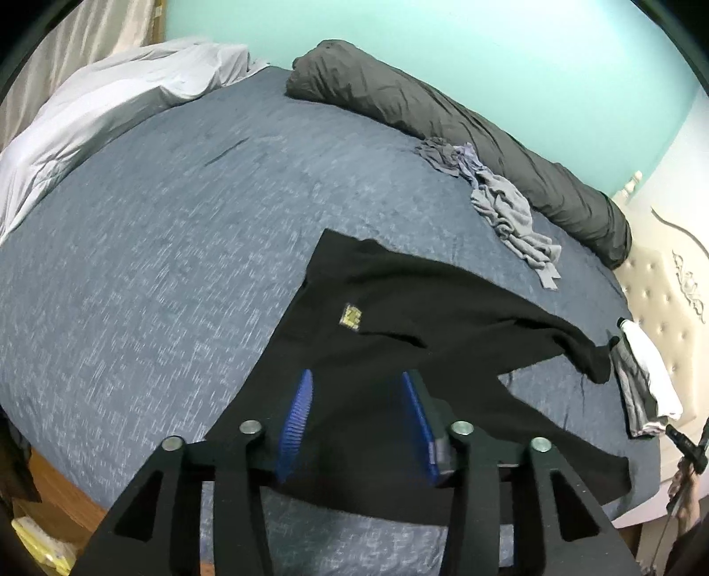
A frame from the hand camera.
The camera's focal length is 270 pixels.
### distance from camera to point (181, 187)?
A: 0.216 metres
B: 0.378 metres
B

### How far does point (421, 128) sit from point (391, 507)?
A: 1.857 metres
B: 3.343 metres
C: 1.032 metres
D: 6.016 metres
C

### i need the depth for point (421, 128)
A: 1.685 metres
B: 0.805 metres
B

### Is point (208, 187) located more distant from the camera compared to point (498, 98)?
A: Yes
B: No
B

